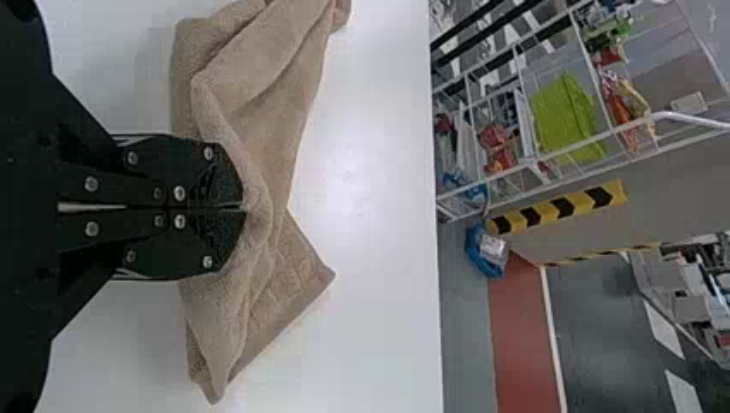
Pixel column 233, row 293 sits twenty-five centimetres from the camera.
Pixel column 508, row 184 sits one hundred eighty-three centimetres from the camera.
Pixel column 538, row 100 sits one hundred seventy-one centimetres from the camera.
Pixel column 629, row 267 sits five hundred forty-eight centimetres from the camera.
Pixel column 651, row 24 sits two hundred three centimetres from the camera.
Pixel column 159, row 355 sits twenty-four centimetres from the camera.
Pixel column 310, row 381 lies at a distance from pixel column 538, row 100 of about one hundred seventy-four centimetres.
